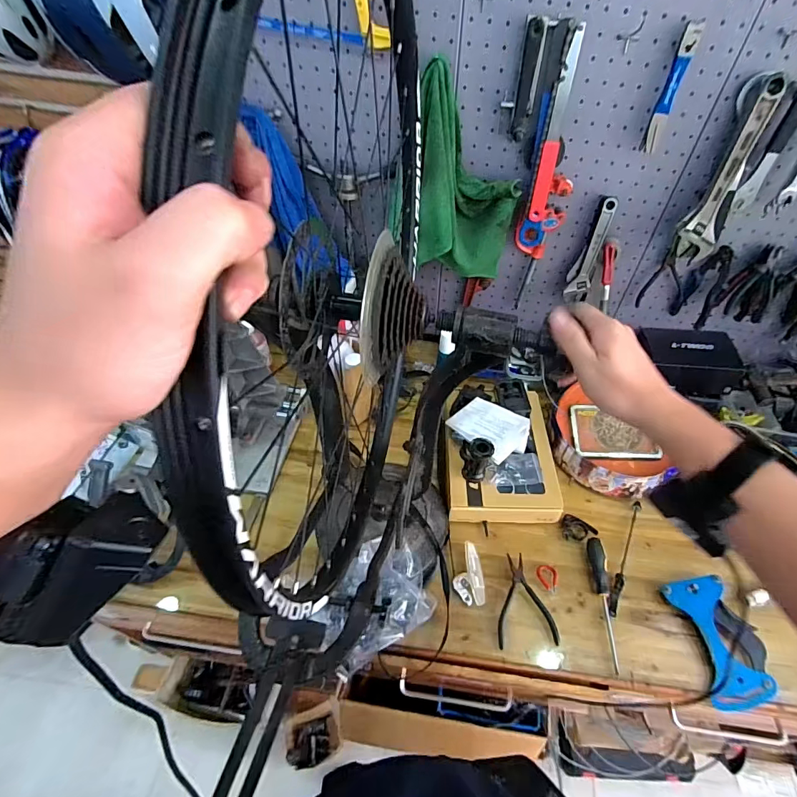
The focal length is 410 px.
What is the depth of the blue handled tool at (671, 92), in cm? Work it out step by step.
Opposite edges: (697, 22), (645, 151)
Real span across the line of sight ≈ 23.4 cm
Span in pixels = √((697 − 645)² + (151 − 22)²) = 139 px
Distance = focal length × real span / span in pixels = 410 × 23.4 / 139 = 69.0 cm
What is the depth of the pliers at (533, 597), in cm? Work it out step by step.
Opposite edges: (507, 553), (559, 646)
Real span across the line of sight ≈ 18.5 cm
Span in pixels = √((559 − 507)² + (646 − 553)²) = 107 px
Distance = focal length × real span / span in pixels = 410 × 18.5 / 107 = 70.9 cm
